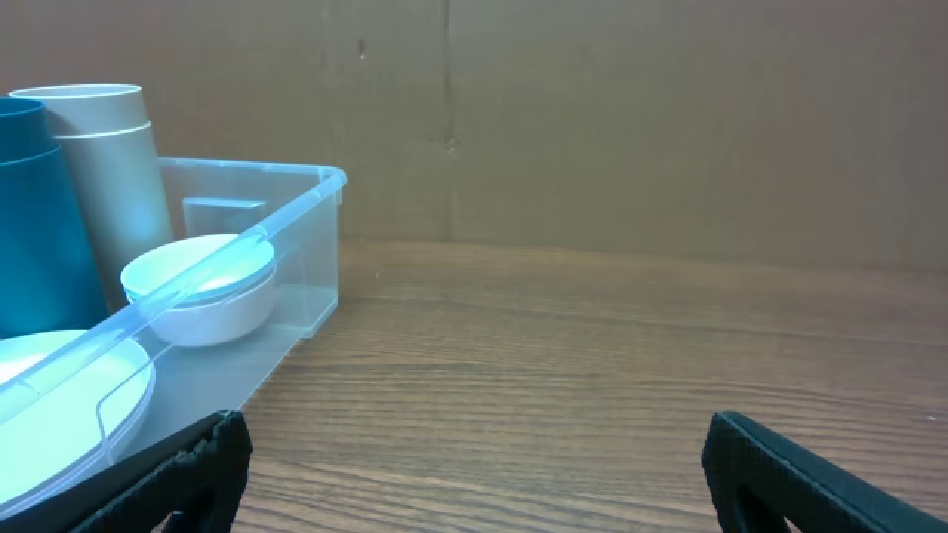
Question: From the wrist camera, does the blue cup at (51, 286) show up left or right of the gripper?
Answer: left

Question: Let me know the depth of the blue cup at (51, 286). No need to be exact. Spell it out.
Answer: thirty-seven centimetres

